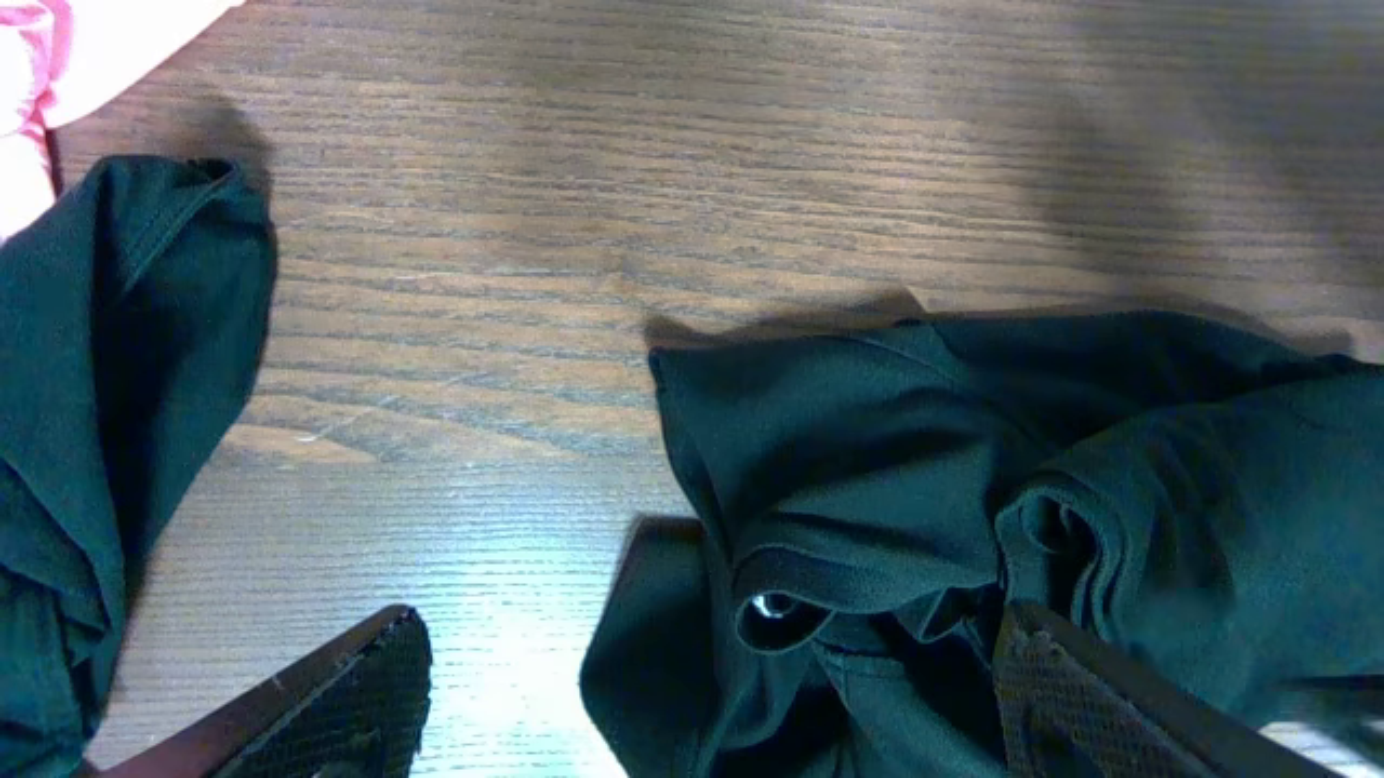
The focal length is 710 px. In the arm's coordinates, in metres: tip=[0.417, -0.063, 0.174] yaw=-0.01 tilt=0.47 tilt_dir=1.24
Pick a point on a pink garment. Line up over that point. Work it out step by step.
Pink garment: pixel (83, 46)
Where the gripper would land: (619, 471)
Gap right in the picture ≈ -0.181 m
Gap up in the picture ≈ 0.147 m
Picture right, in the arm's axes = (cos(yaw), sin(yaw)) = (cos(-0.01), sin(-0.01)) = (1.000, -0.010)
Picture up, in the arm's axes = (-sin(yaw), cos(yaw)) = (0.010, 1.000)
Move = gap right · picture right + gap up · picture up = -0.181 · (1.000, -0.010) + 0.147 · (0.010, 1.000) = (-0.180, 0.149) m
Goal = tip + move = (0.417, -0.063) + (-0.180, 0.149) = (0.237, 0.086) m
Distance to move = √((-0.180)² + 0.149²) = 0.234 m
Lined up already (within 0.02 m)? 0.234 ≥ 0.02, so no
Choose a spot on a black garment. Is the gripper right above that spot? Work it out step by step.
Black garment: pixel (1103, 465)
Where the gripper would land: (619, 471)
Gap right in the picture ≈ 0.164 m
Gap up in the picture ≈ 0.008 m
Picture right, in the arm's axes = (cos(yaw), sin(yaw)) = (cos(-0.01), sin(-0.01)) = (1.000, -0.010)
Picture up, in the arm's axes = (-sin(yaw), cos(yaw)) = (0.010, 1.000)
Move = gap right · picture right + gap up · picture up = 0.164 · (1.000, -0.010) + 0.008 · (0.010, 1.000) = (0.164, 0.006) m
Goal = tip + move = (0.417, -0.063) + (0.164, 0.006) = (0.581, -0.057) m
Distance to move = √(0.164² + 0.006²) = 0.164 m
Lined up (within 0.02 m)? 0.164 ≥ 0.02, so no
